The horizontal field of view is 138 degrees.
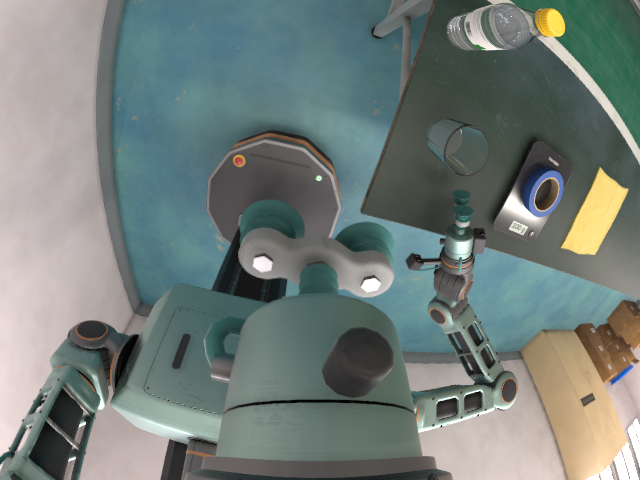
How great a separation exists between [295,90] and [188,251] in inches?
43.56

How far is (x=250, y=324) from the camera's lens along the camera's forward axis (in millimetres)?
68

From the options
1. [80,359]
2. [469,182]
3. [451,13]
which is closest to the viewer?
[80,359]

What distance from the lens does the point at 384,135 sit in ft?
3.660

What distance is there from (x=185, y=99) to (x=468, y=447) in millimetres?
2931

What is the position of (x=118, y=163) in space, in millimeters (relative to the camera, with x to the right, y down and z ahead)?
(-1126, -427, 1142)

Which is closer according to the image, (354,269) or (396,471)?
(396,471)

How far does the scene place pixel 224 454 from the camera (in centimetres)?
4.0

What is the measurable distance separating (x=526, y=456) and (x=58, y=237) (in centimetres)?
367.7

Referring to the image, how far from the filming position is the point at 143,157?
3.732 feet

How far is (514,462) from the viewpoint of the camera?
1.248 meters

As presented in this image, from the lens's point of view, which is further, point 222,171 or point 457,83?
point 222,171

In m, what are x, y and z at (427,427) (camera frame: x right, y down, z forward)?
(0.198, 0.345, 0.376)

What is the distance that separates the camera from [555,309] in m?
1.965

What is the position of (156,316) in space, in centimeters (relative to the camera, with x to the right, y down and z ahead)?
(-28.7, 13.4, 39.1)

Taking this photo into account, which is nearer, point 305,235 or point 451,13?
point 451,13

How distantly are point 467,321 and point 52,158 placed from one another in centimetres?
154.4

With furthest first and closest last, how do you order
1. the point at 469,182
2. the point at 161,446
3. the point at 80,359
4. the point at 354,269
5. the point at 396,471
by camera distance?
the point at 161,446 → the point at 469,182 → the point at 80,359 → the point at 354,269 → the point at 396,471

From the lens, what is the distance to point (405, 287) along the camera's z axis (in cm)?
166.1

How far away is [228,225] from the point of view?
3.569ft

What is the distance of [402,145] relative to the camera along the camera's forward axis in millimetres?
419

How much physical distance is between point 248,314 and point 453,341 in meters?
0.454

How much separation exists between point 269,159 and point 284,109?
0.300 meters
